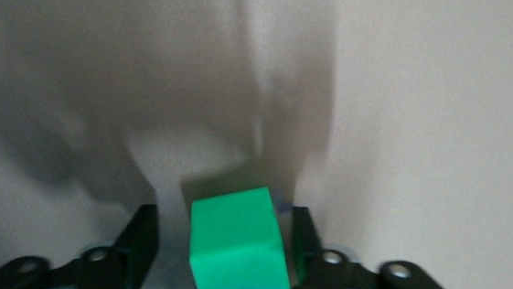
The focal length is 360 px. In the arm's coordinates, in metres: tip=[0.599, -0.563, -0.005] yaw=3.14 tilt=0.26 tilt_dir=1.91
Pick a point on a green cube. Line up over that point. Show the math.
Green cube: at (237, 253)
Where the gripper would land: (224, 238)
Error right in the image ≈ 0.004 m
Error up in the image ≈ 0.023 m, ignoring height (the point only appears below the landing spot because of the viewpoint)
Image right, in the arm's axes = (cos(yaw), sin(yaw)) = (cos(3.14), sin(3.14)) = (-1.000, 0.002)
Image up, in the arm's axes = (-sin(yaw), cos(yaw)) = (-0.002, -1.000)
Move = error right * image right + error up * image up = 0.004 * (-1.000, 0.002) + 0.023 * (-0.002, -1.000) = (-0.004, -0.023) m
Goal = tip + move = (0.599, -0.563) + (-0.004, -0.023) = (0.595, -0.586) m
Distance to move = sqrt((-0.004)^2 + (-0.023)^2) = 0.023 m
Lined up before moving (within 0.02 m)? 0.023 >= 0.02, so no
